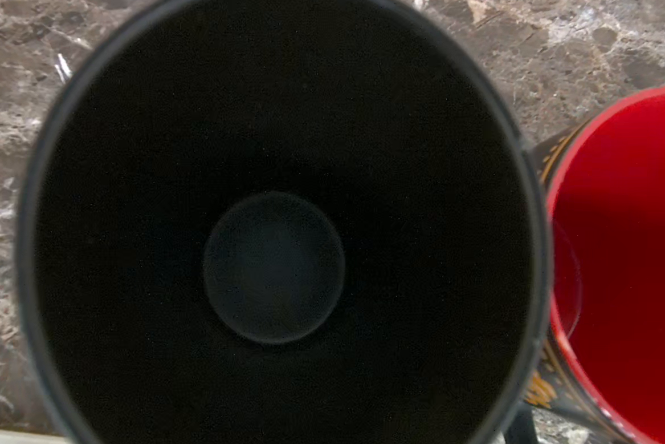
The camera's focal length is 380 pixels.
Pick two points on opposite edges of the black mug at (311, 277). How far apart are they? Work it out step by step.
Physical size ≈ 8.6 cm
Edge pixels: (16, 277), (549, 277)
Size in pixels = 549 − 16 = 533 px
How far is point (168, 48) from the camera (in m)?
0.07
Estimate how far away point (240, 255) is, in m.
0.16
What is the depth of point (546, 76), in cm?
23.8
